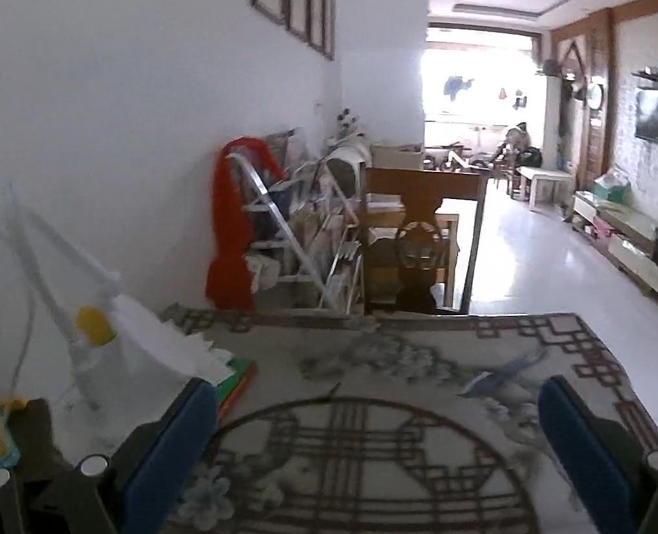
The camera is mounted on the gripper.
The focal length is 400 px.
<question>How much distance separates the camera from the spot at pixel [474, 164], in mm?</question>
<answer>5067 millimetres.</answer>
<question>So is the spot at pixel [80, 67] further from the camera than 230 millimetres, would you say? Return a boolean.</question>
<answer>True</answer>
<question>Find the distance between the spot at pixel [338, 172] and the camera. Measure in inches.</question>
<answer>84 inches.</answer>
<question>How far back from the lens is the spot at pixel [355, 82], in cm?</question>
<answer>329 centimetres.</answer>
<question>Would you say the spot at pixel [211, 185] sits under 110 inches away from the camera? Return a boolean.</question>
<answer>True</answer>
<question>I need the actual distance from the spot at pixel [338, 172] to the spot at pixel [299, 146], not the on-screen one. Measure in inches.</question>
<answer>18 inches.</answer>
